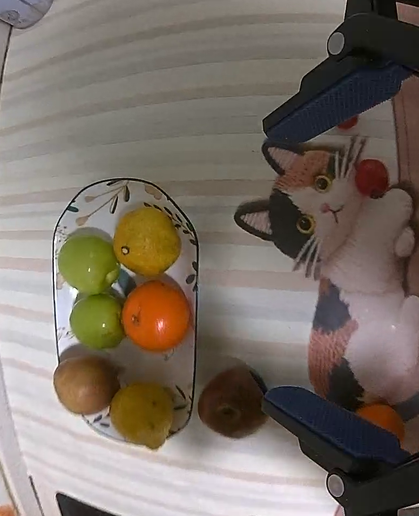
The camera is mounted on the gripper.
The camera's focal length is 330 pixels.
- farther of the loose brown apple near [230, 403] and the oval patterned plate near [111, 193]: The oval patterned plate
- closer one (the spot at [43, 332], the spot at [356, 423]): The spot at [356, 423]
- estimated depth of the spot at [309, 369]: 11.6 in
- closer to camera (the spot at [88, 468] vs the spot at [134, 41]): The spot at [134, 41]
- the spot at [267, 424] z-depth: 12.1 in
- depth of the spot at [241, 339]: 12.2 in
